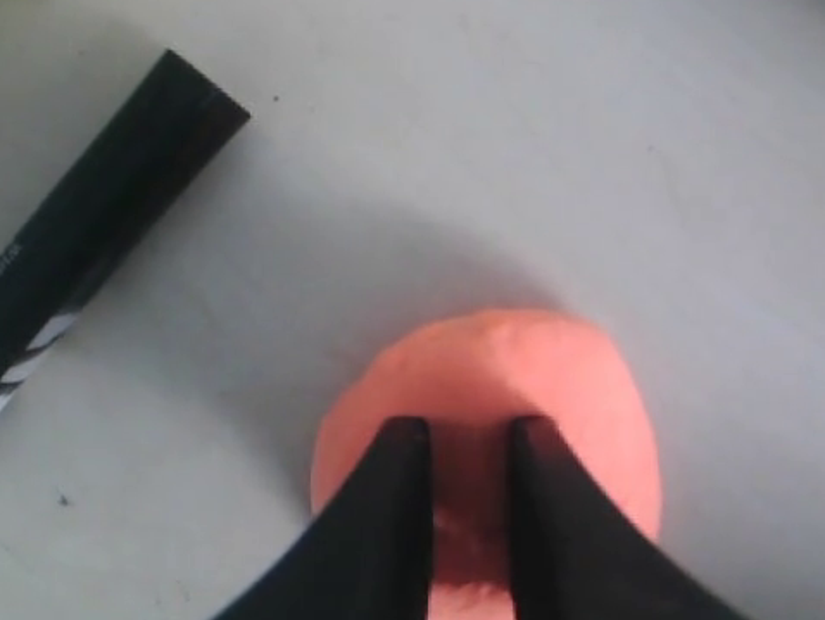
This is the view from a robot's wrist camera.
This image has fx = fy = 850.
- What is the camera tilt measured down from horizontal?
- 83°
